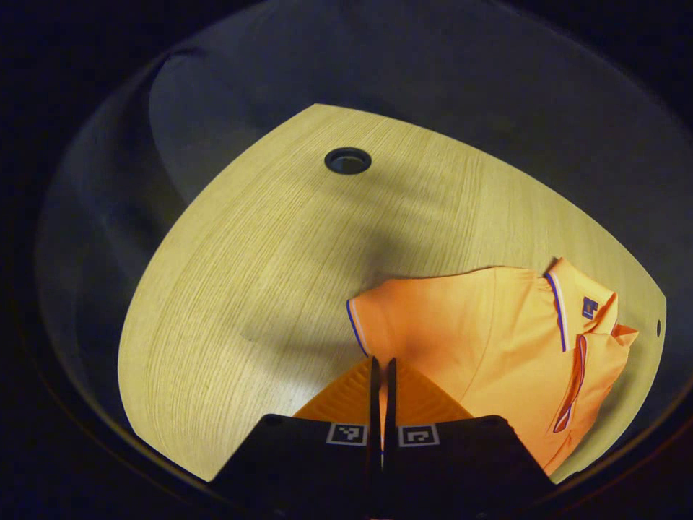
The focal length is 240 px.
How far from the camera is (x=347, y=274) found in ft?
0.68

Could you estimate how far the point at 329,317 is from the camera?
19.0cm

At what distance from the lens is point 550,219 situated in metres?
0.22

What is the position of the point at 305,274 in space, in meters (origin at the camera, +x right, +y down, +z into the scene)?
(-0.037, 0.014, 0.207)

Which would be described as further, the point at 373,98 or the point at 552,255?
the point at 373,98

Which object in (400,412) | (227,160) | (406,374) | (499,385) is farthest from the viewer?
(227,160)

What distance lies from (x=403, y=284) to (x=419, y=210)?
9.7cm

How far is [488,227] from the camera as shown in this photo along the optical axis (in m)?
0.22

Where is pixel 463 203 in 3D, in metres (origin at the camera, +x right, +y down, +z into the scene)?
(0.135, -0.077, 0.238)

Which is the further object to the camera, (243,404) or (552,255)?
(552,255)

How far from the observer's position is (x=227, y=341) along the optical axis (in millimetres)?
181

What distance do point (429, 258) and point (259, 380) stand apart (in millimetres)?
205

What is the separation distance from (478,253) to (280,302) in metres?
0.20

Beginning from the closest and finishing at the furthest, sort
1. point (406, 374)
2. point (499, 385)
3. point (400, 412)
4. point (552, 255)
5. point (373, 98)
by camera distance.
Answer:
point (400, 412) < point (406, 374) < point (499, 385) < point (552, 255) < point (373, 98)

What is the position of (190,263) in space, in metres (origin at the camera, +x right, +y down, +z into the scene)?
(-0.172, 0.003, 0.212)

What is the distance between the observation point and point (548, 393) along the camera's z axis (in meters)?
0.13

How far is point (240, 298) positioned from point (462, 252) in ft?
0.73

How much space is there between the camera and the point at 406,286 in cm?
19.5

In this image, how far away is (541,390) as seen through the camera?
133 mm

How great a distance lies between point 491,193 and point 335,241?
0.704 ft

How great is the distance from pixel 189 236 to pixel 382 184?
0.24 metres

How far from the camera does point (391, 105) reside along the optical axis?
26.9 cm

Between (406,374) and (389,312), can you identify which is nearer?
(406,374)
